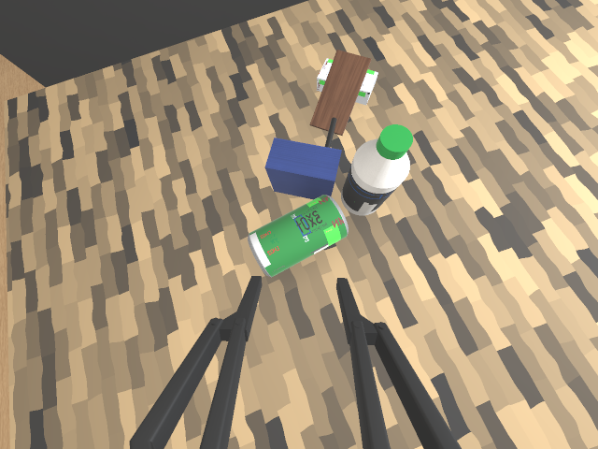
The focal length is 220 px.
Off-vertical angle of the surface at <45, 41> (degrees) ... 0
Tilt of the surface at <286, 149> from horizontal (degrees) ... 0
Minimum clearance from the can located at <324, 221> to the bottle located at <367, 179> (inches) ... 1
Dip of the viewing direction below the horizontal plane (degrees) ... 75
